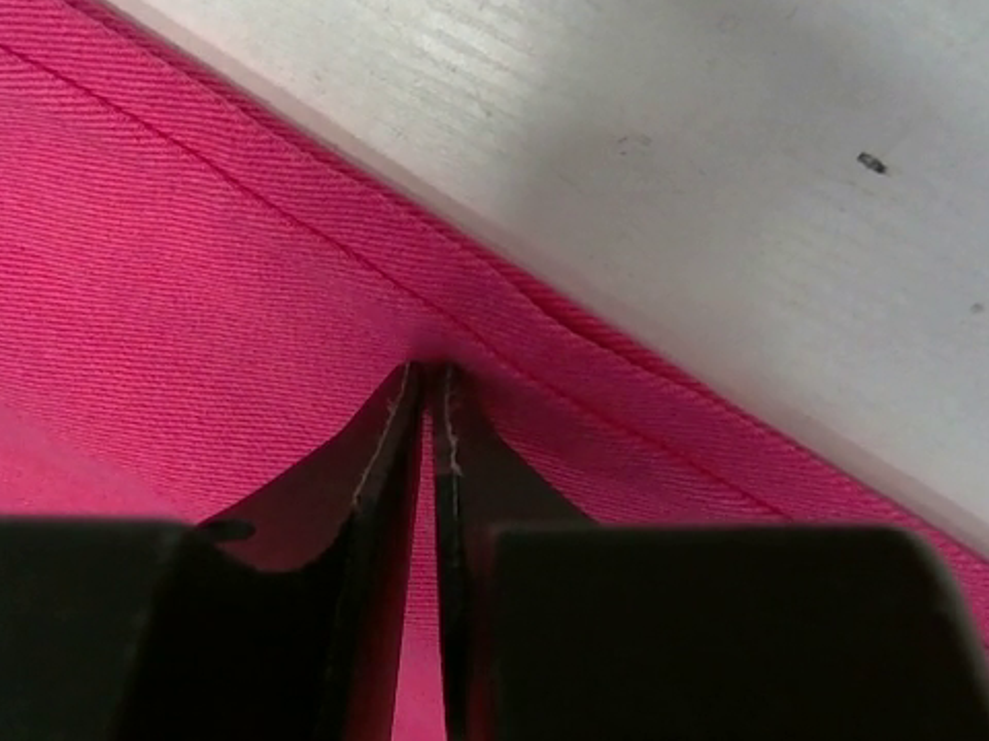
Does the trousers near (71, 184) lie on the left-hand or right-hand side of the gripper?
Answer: My answer: left.
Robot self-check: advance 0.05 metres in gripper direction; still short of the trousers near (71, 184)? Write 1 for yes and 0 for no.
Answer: 0
